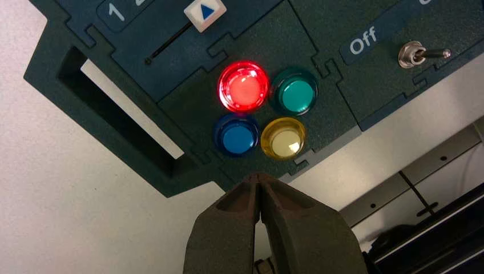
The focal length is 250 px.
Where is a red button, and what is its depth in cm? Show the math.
Position in the image: (244, 79)
Edge pixels: (218, 86), (268, 86)
Apparent size = 268 − 218 = 50 px
Real size ≈ 3.1 cm
Depth = focal length × real size / apparent size = 250 × 3.1 / 50 = 15.5 cm
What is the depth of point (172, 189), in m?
0.185
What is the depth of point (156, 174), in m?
0.178
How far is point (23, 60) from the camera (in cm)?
21.4
